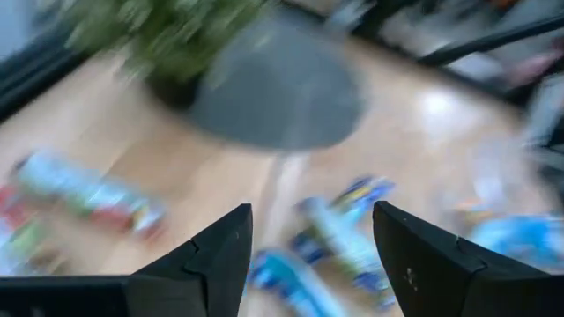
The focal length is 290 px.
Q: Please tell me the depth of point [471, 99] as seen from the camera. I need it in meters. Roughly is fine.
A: It's about 0.64 meters away.
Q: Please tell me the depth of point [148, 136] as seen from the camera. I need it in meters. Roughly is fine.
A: It's about 0.33 meters away.
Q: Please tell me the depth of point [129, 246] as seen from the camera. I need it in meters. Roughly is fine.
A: It's about 0.25 meters away.
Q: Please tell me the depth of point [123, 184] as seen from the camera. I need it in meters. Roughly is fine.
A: It's about 0.29 meters away.
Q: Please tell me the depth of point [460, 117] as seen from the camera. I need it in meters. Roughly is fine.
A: It's about 0.57 meters away.
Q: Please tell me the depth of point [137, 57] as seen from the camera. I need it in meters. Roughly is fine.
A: It's about 0.22 meters away.
